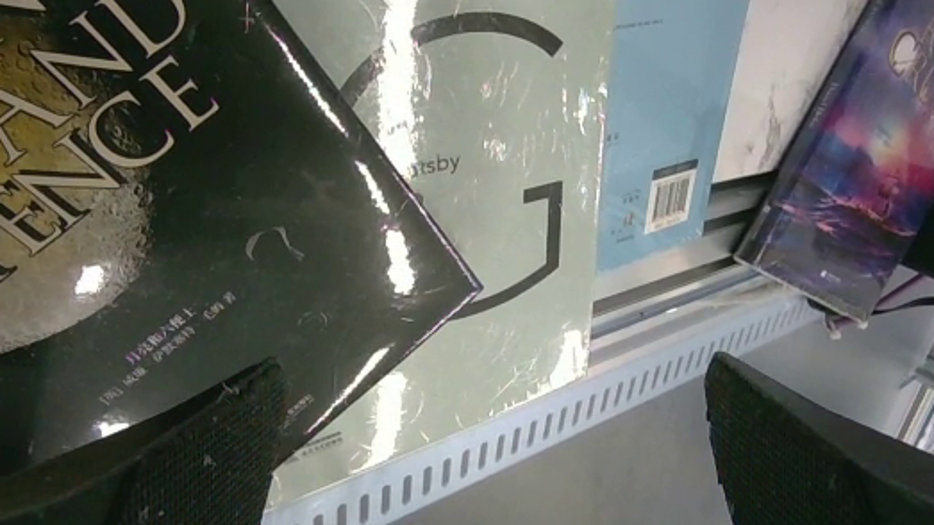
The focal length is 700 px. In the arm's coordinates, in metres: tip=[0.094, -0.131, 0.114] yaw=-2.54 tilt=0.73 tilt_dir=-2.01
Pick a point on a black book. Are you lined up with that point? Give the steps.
Black book: pixel (161, 211)
Spot straight below the gripper: (345, 246)
Error right in the image ≈ -0.044 m
Error up in the image ≈ 0.021 m
Image right, in the arm's axes = (cos(yaw), sin(yaw)) = (cos(-2.54), sin(-2.54)) = (-0.824, -0.566)
Image up, in the arm's axes = (-sin(yaw), cos(yaw)) = (0.566, -0.824)
Move = error right × image right + error up × image up = -0.044 × (-0.824, -0.566) + 0.021 × (0.566, -0.824) = (0.048, 0.008) m
New position = tip + move = (0.094, -0.131) + (0.048, 0.008) = (0.142, -0.123) m
Length of the move = √(0.048² + 0.008²) = 0.049 m
Lined up (within 0.02 m)? 0.049 ≥ 0.02, so no
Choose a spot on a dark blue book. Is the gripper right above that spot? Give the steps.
Dark blue book: pixel (920, 70)
Spot straight below the gripper: (345, 246)
Error right in the image ≈ 0.385 m
Error up in the image ≈ -0.015 m (measured in the arm's xy plane; from this camera angle, the point appears above the landing spot)
Image right, in the arm's axes = (cos(yaw), sin(yaw)) = (cos(-2.54), sin(-2.54)) = (-0.824, -0.566)
Image up, in the arm's axes = (-sin(yaw), cos(yaw)) = (0.566, -0.824)
Move = error right × image right + error up × image up = 0.385 × (-0.824, -0.566) + (-0.015) × (0.566, -0.824) = (-0.326, -0.206) m
New position = tip + move = (0.094, -0.131) + (-0.326, -0.206) = (-0.232, -0.337) m
Length of the move = √((-0.326)² + (-0.206)²) = 0.386 m
Lined up (within 0.02 m)? 0.386 ≥ 0.02, so no
